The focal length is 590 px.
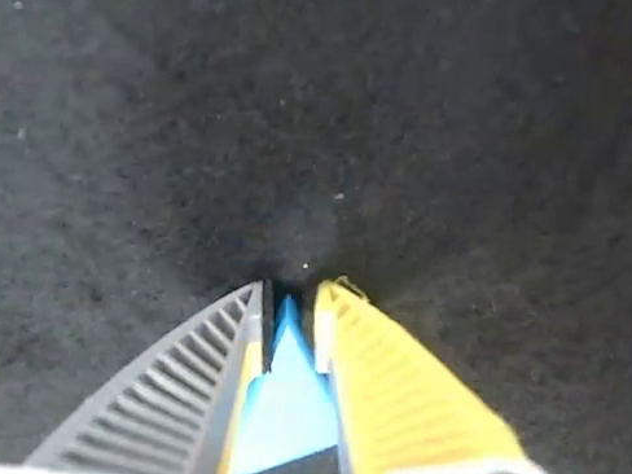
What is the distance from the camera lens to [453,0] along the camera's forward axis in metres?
0.08

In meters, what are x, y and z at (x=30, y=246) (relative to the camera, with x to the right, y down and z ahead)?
(-0.047, 0.002, 0.097)

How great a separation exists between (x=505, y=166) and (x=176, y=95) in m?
0.05

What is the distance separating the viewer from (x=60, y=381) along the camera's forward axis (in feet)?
0.37

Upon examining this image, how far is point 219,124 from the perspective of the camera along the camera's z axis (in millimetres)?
88

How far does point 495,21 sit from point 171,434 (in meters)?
0.07

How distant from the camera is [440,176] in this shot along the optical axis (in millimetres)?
94

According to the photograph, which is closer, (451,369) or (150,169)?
(150,169)

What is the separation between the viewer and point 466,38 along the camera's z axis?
8.3 centimetres

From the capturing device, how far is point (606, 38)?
8.3cm

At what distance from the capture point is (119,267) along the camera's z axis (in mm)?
100

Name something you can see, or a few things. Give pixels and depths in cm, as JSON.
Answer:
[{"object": "black table", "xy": [487, 101], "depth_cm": 8.8}]

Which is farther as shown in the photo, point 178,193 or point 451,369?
point 451,369

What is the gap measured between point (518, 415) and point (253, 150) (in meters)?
0.08

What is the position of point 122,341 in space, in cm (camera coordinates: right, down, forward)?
(-3.5, 1.9, 10.8)

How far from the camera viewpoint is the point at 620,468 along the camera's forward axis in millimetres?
133

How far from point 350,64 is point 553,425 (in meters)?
0.09

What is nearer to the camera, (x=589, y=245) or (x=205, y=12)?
(x=205, y=12)
